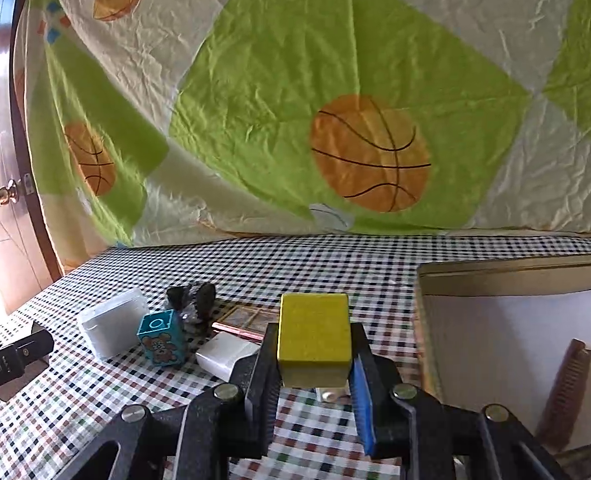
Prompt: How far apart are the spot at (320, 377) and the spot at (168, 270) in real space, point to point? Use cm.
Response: ~41.4 centimetres.

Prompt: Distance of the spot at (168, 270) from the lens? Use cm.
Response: ~45.5 centimetres.

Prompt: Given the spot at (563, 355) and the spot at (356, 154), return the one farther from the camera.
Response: The spot at (356, 154).

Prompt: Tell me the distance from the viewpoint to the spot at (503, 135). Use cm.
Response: ~31.7 centimetres.

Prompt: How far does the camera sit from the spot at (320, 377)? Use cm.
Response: ~9.5 centimetres.

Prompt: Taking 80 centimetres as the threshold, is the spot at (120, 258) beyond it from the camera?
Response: No.

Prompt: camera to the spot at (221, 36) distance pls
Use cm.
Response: ~35.9 centimetres.

